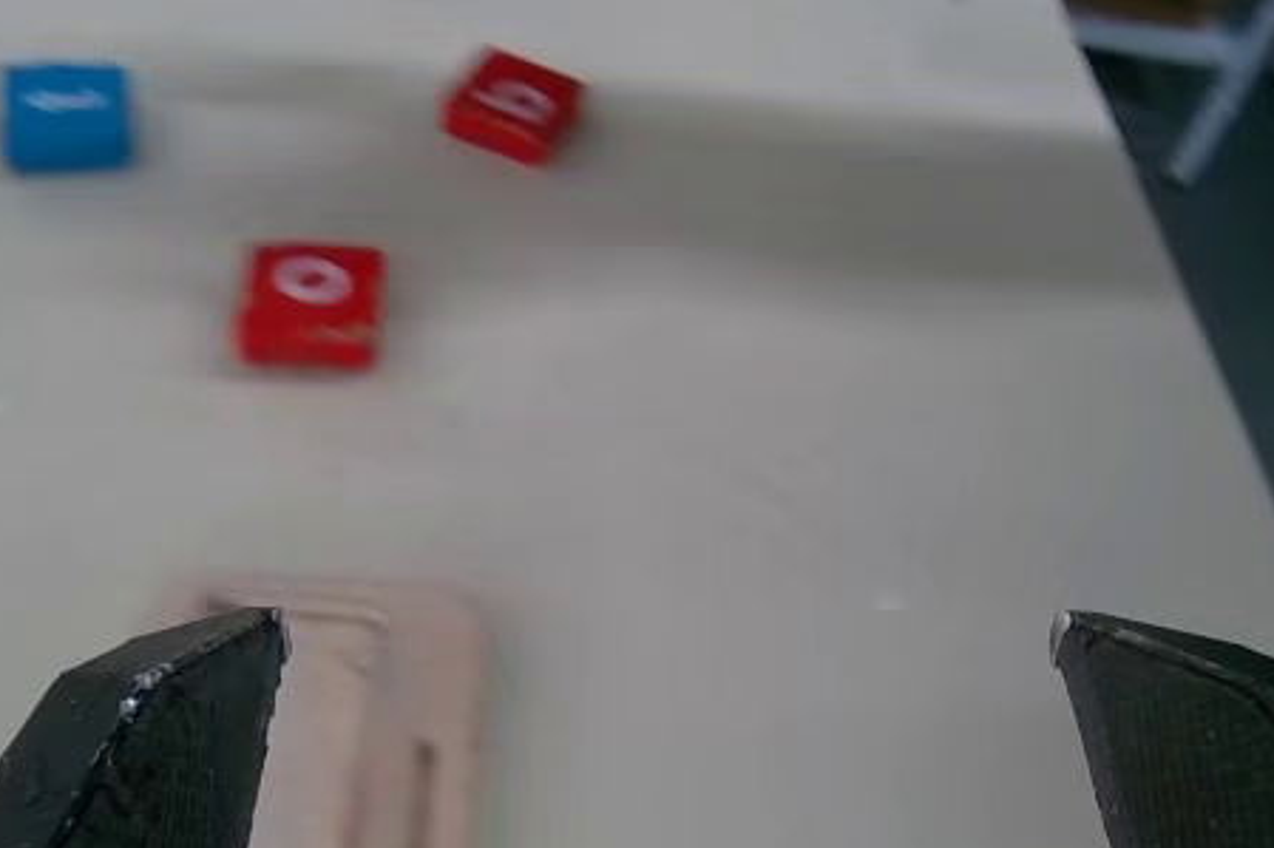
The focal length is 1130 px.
Which side should I shove the blue block near <69, 123> from, right or left, so it slides out of the frame across the closer side edge?

right

If the image were rotated by two quarter turns, would the blue block near <69, 123> sit on the right or left?

right

